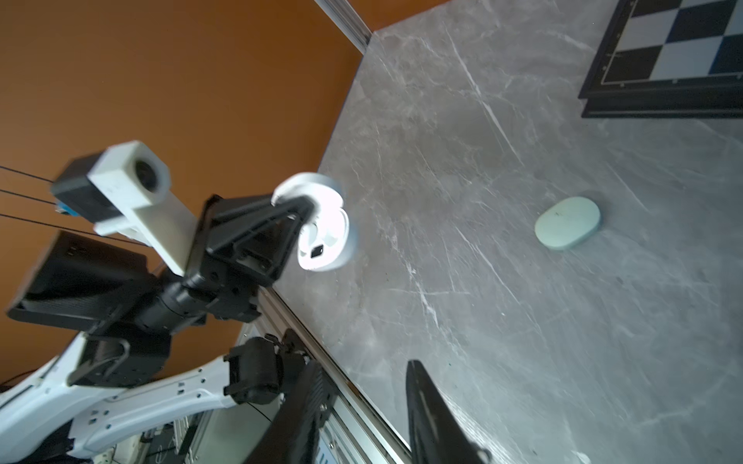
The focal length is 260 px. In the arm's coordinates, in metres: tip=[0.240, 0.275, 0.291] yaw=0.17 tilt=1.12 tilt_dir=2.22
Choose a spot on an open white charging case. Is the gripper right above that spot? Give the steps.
Open white charging case: pixel (325, 237)
Going straight down, the gripper lands at: (539, 363)
Offset right in the picture ≈ -0.062 m
Offset up in the picture ≈ 0.078 m
Picture right, in the arm's axes = (cos(yaw), sin(yaw)) = (cos(0.17), sin(0.17)) = (0.986, 0.169)
Picture up, in the arm's axes = (-sin(yaw), cos(yaw)) = (-0.169, 0.986)
Move = offset right × picture right + offset up × picture up = -0.062 × (0.986, 0.169) + 0.078 × (-0.169, 0.986) = (-0.074, 0.066) m
Goal = tip + move = (0.240, 0.275) + (-0.074, 0.066) = (0.166, 0.341) m
Length of the move = √((-0.074)² + 0.066²) = 0.099 m
Lined up (within 0.02 m)? 0.099 ≥ 0.02, so no
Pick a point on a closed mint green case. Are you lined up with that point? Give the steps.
Closed mint green case: pixel (568, 222)
Going straight down, the gripper lands at: (539, 363)
Offset right in the picture ≈ 0.065 m
Offset up in the picture ≈ 0.124 m
Picture right, in the arm's axes = (cos(yaw), sin(yaw)) = (cos(0.17), sin(0.17)) = (0.986, 0.169)
Picture up, in the arm's axes = (-sin(yaw), cos(yaw)) = (-0.169, 0.986)
Move = offset right × picture right + offset up × picture up = 0.065 × (0.986, 0.169) + 0.124 × (-0.169, 0.986) = (0.043, 0.133) m
Goal = tip + move = (0.240, 0.275) + (0.043, 0.133) = (0.283, 0.408) m
Length of the move = √(0.043² + 0.133²) = 0.140 m
Lined up (within 0.02 m)? 0.140 ≥ 0.02, so no
